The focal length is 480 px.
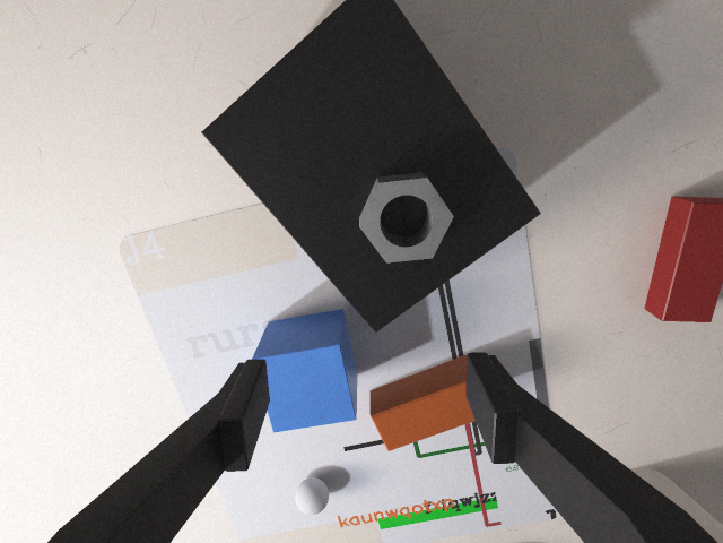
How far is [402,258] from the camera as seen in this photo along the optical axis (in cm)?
22.9

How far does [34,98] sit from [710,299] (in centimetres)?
44.4

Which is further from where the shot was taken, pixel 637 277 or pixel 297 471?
pixel 297 471

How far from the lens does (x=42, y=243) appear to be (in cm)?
32.2

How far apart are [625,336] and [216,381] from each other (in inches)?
11.77

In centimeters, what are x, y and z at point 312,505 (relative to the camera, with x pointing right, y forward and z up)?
(-3.7, 35.8, -17.5)

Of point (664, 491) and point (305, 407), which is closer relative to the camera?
point (305, 407)

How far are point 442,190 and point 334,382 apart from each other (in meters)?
0.133

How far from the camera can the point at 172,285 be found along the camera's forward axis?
33.0 cm

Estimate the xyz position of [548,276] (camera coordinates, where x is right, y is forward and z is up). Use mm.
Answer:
(128, 328, -3)

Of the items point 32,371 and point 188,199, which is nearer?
point 188,199

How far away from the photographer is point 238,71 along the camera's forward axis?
0.287 m

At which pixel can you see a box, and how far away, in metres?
(358,135), 0.230 metres

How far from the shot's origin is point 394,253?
228 millimetres

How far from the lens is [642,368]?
350 mm

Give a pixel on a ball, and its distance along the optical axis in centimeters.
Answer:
(312, 496), 35.9 centimeters

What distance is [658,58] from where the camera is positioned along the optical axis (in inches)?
11.17

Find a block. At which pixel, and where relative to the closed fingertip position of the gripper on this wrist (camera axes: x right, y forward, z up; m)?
(308, 371), offset (-0.034, 0.113, -0.021)

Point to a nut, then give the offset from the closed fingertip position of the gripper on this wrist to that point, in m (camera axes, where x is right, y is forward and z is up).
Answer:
(412, 242), offset (0.023, 0.055, 0.053)

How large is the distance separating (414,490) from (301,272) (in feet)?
0.668

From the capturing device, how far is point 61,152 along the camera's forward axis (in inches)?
11.90
